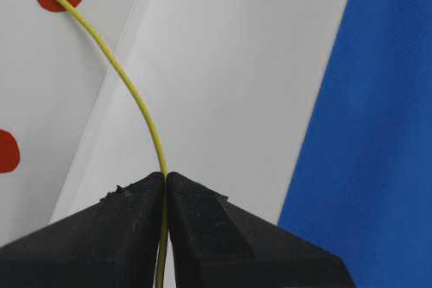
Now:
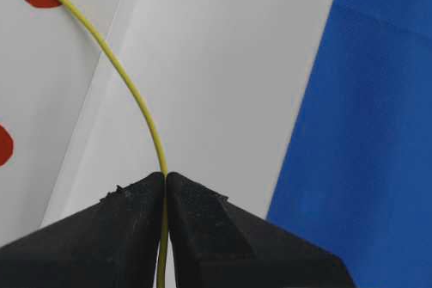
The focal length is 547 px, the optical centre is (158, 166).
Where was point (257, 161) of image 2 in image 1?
[305, 44]
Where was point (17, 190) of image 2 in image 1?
[85, 36]
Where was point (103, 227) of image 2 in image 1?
on the gripper
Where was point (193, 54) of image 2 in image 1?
out of view
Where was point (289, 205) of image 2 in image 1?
[335, 91]
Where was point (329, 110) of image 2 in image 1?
[371, 4]
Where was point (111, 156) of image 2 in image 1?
[167, 28]
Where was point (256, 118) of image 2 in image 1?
[304, 3]
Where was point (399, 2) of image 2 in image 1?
out of view
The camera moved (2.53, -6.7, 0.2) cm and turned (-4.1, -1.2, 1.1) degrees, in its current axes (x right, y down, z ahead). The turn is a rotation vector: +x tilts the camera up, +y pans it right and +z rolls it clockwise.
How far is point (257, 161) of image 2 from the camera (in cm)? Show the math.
Same point in image 1: (305, 44)
Lens distortion: small
Corrected for the turn = (305, 44) rotated by (4.1, 1.2, -1.1) degrees = (317, -2)
Disparity in y = -2 - 161 = -163 px
Pixels from centre = -2 - 166 = -168 px
Depth = (focal length * move down - pixels from centre * move ahead) / disparity = (547 * (-6.7) - (-168) * 0.2) / (-163) = (-3664.9 - (-33.6)) / (-163) = -3631.3 / (-163) = 22.3 cm
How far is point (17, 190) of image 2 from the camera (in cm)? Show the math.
Same point in image 1: (85, 36)
Lens distortion: small
Corrected for the turn = (85, 36) rotated by (4.1, 1.2, -1.1) degrees = (92, -4)
Disparity in y = -4 - 190 = -194 px
Pixels from centre = -4 - 166 = -170 px
Depth = (focal length * move down - pixels from centre * move ahead) / disparity = (547 * (-6.7) - (-170) * 0.2) / (-194) = (-3664.9 - (-34)) / (-194) = -3630.9 / (-194) = 18.7 cm
